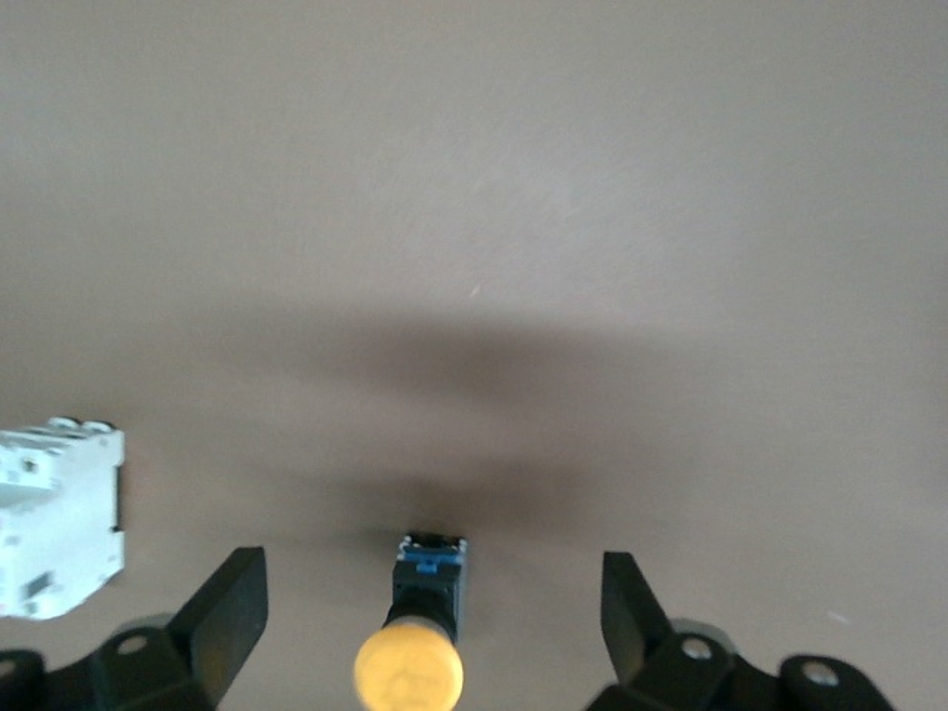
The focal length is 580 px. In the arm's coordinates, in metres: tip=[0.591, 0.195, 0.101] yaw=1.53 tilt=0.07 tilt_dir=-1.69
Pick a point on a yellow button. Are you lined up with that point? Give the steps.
Yellow button: pixel (409, 670)
Spot straight below the gripper: (469, 461)
Gap right in the image ≈ -0.014 m
Gap up in the image ≈ -0.052 m
Image right, in the arm's axes = (cos(yaw), sin(yaw)) = (cos(1.53), sin(1.53)) = (0.041, 0.999)
Image up, in the arm's axes = (-sin(yaw), cos(yaw)) = (-0.999, 0.041)
Move = gap right · image right + gap up · image up = -0.014 · (0.041, 0.999) + (-0.052) · (-0.999, 0.041) = (0.051, -0.016) m
Goal = tip + move = (0.591, 0.195) + (0.051, -0.016) = (0.642, 0.179) m
Length of the move = √(0.051² + (-0.016)²) = 0.053 m
Lined up (within 0.02 m)? 0.053 ≥ 0.02, so no
